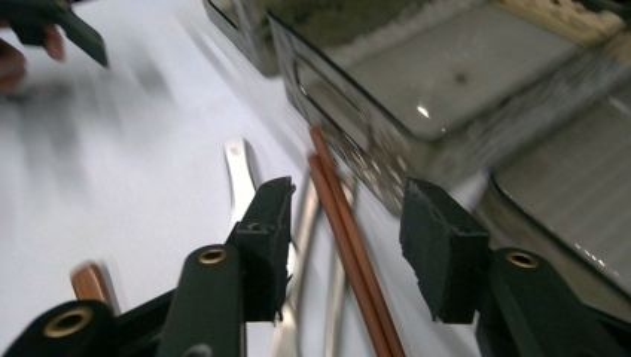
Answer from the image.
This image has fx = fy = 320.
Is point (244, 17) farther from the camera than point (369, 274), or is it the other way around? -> Point (244, 17)
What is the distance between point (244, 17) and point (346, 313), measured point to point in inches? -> Approx. 9.0 inches
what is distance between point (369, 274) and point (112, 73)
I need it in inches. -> Approx. 12.8 inches
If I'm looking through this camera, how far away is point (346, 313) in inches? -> Approx. 6.8 inches
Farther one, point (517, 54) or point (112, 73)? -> Point (112, 73)
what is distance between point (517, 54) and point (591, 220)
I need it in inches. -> Approx. 6.5 inches
